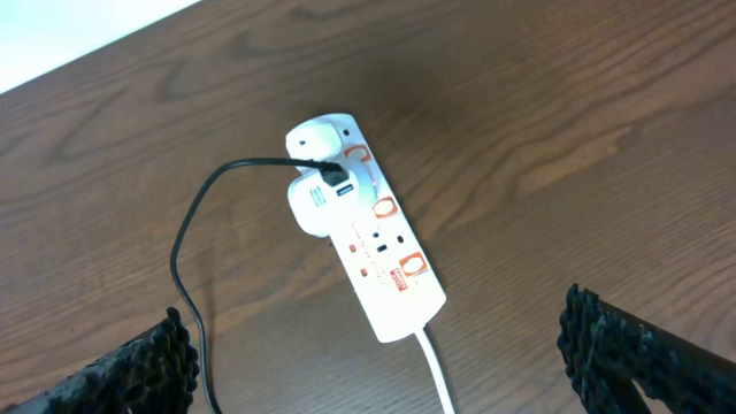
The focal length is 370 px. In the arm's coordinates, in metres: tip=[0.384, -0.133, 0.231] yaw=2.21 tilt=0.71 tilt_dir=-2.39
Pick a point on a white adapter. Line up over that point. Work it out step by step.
White adapter: pixel (343, 202)
Spot straight below the gripper: (390, 319)
Error right in the picture ≈ -0.034 m
Error up in the picture ≈ 0.088 m
Picture right, in the arm's axes = (cos(yaw), sin(yaw)) = (cos(2.21), sin(2.21)) = (-0.597, 0.803)
Picture up, in the arm's axes = (-sin(yaw), cos(yaw)) = (-0.803, -0.597)
Move = error right × picture right + error up × picture up = -0.034 × (-0.597, 0.803) + 0.088 × (-0.803, -0.597) = (-0.050, -0.080) m
Goal = tip + move = (0.384, -0.133) + (-0.050, -0.080) = (0.334, -0.213) m
Length of the move = √((-0.050)² + (-0.080)²) = 0.094 m
Lined up already (within 0.02 m)? 0.094 ≥ 0.02, so no
